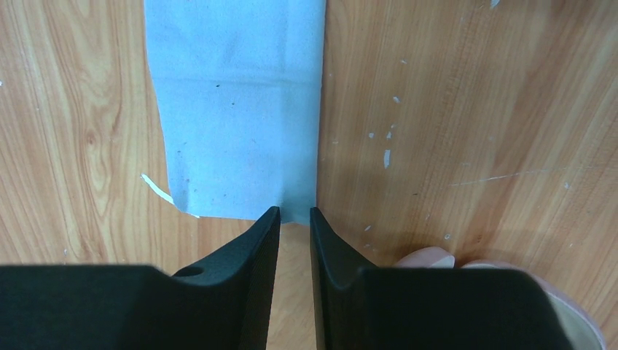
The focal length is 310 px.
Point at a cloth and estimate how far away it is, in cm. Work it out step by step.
Location: (233, 109)
Opposite edges: (159, 112), (320, 112)
Apparent span = 320 - 159 = 161 px
Real span ≈ 7.0 cm
Depth = focal length × real span / apparent span = 310 × 7.0 / 161 = 13.5 cm
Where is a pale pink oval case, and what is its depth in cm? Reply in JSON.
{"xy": [437, 257], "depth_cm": 14.6}
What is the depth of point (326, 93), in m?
0.130
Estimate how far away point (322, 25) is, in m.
0.118
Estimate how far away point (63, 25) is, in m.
0.124
